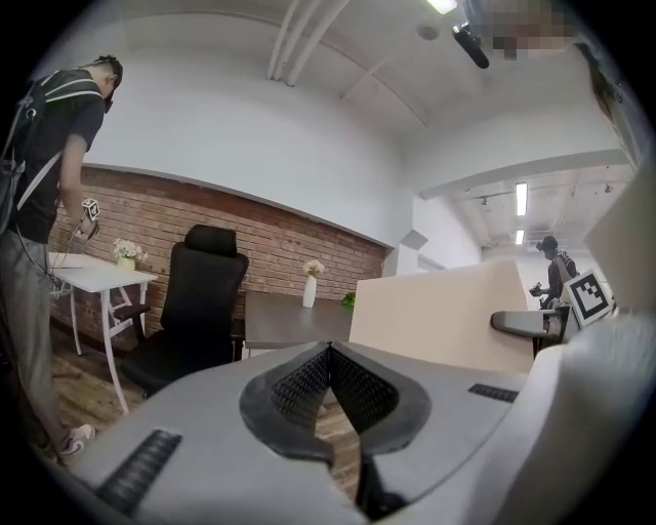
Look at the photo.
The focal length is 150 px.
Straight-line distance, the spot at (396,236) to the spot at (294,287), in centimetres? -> They're about 126.3 cm apart.
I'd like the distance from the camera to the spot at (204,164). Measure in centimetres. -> About 79.0 cm from the camera.
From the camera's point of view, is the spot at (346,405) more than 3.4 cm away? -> Yes
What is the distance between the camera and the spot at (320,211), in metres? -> It's about 1.242 m away.
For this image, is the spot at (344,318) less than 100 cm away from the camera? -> Yes
